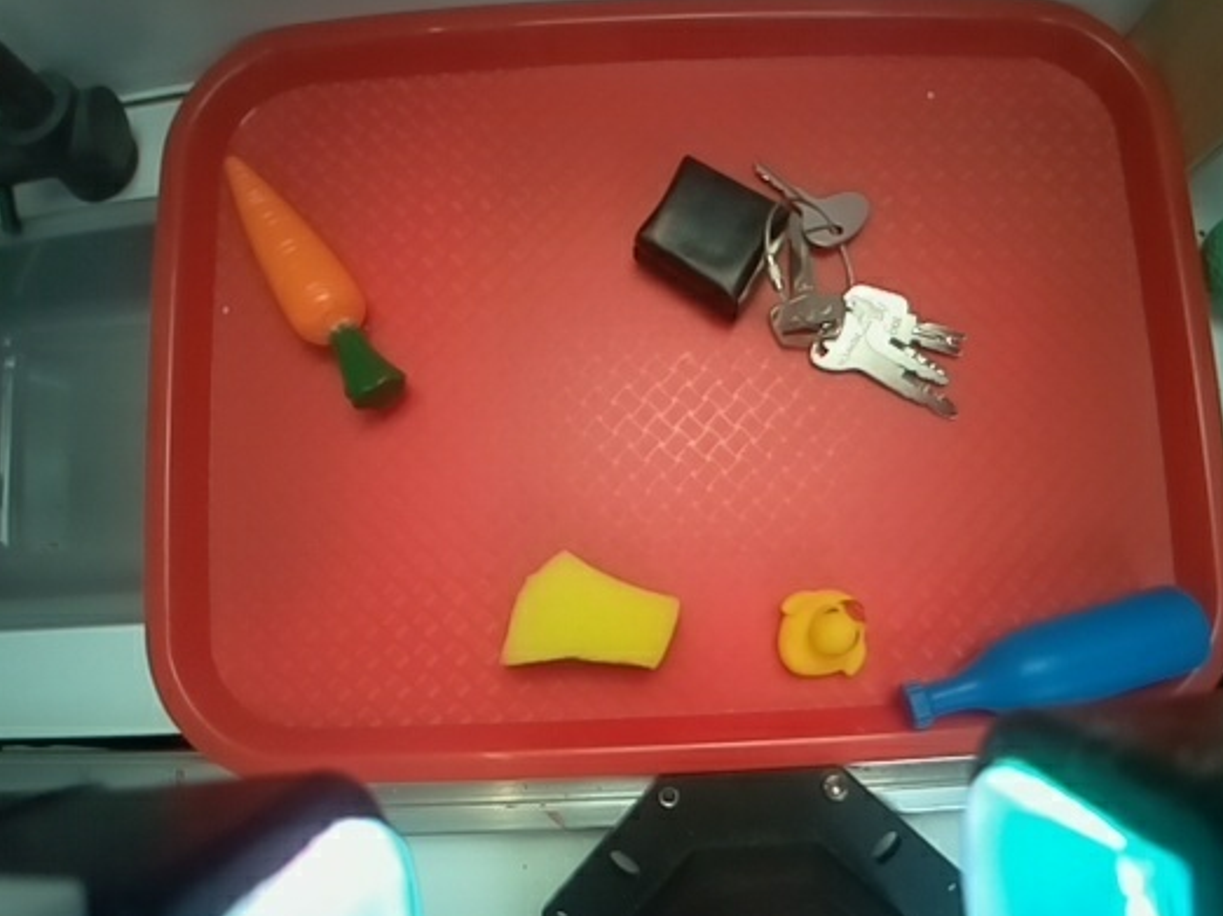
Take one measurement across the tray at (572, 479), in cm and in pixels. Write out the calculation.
Physical size ≈ 42.2 cm
Opposite edges: (150, 411), (1213, 358)
Size in pixels = √((1213 - 150)² + (411 - 358)²) = 1064 px
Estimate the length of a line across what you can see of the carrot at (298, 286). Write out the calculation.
Physical size ≈ 2.9 cm
Opposite edges: (277, 301), (338, 261)
Size in pixels = √((338 - 277)² + (301 - 261)²) = 73 px
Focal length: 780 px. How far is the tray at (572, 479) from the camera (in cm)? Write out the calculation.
Depth = focal length × physical size / size in pixels = 780 × 42.2 / 1064 = 30.9 cm
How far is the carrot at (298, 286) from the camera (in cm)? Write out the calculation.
Depth = focal length × physical size / size in pixels = 780 × 2.9 / 73 = 31.0 cm
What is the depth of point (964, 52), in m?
0.323
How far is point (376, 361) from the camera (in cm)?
29.6
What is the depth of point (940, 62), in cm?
32.5
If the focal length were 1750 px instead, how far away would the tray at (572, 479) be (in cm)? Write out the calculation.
Depth = focal length × physical size / size in pixels = 1750 × 42.2 / 1064 = 69.4 cm
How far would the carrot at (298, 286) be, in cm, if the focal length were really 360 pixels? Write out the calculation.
Depth = focal length × physical size / size in pixels = 360 × 2.9 / 73 = 14.3 cm
